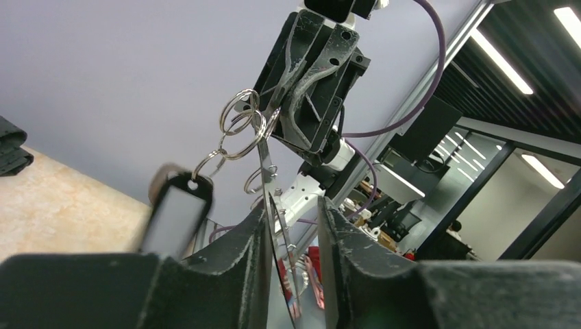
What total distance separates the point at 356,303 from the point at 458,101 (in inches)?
214.91

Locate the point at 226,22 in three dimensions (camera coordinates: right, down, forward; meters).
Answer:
(-0.158, -0.326, 0.675)

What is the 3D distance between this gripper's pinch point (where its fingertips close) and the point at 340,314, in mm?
74

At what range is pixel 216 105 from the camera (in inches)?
28.80

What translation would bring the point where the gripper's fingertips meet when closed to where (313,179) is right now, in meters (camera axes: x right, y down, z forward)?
(0.037, 0.012, 0.453)

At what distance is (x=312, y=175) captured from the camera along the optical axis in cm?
61.3

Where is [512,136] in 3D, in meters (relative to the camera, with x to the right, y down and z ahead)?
(3.174, -0.408, 4.284)

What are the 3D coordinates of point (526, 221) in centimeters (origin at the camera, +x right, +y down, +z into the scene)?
(325.0, 80.2, 410.9)

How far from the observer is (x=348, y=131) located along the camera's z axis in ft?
2.670

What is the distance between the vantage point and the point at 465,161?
16.978ft

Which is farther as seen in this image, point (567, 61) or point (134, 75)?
point (567, 61)

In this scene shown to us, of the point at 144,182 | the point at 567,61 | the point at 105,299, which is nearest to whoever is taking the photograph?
the point at 105,299

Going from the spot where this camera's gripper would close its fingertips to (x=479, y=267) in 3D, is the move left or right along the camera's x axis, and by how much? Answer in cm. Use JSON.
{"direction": "right", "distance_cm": 2.1}

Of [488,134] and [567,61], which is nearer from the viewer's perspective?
[567,61]

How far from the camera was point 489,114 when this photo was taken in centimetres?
444.9

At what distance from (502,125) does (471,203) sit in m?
1.324

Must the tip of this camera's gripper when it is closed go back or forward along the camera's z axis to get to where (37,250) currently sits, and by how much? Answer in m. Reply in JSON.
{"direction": "forward", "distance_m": 0.291}

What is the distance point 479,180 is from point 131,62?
212.16 inches

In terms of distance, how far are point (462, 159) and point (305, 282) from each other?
17.400ft

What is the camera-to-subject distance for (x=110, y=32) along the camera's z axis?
0.641 meters

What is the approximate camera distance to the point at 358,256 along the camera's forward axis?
0.249 feet

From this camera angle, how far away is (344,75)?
10.12 inches

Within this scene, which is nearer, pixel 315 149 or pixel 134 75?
pixel 315 149

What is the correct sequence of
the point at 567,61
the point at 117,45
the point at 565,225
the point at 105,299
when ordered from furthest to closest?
the point at 565,225 → the point at 567,61 → the point at 117,45 → the point at 105,299

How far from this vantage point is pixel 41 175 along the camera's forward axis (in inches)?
22.84

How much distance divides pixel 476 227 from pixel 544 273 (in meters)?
5.444

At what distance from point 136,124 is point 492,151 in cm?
554.5
